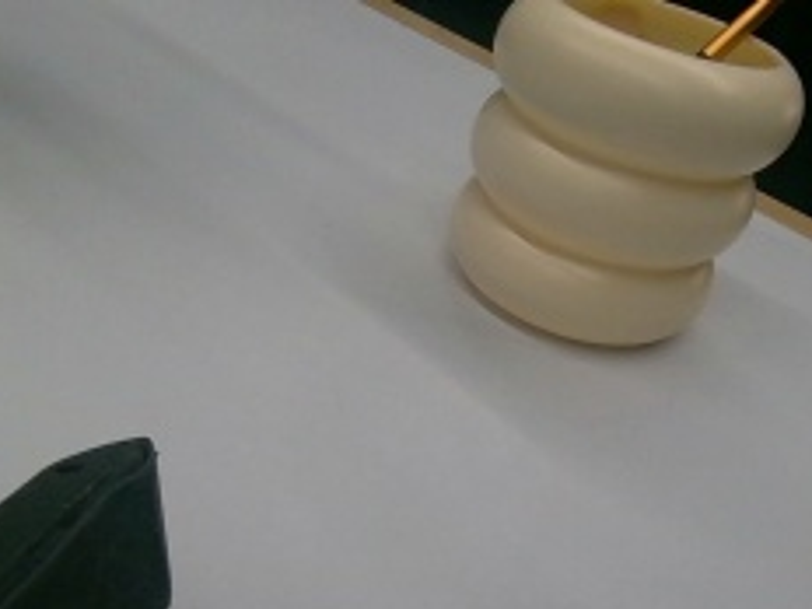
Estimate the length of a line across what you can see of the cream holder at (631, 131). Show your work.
True span ≈ 9.4 cm
Edge pixels: (478, 124), (747, 214)
Apparent span = √((747 - 478)² + (214 - 124)²) = 284 px
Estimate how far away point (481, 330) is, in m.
0.270
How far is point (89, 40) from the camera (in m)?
0.390
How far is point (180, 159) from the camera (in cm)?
31.6
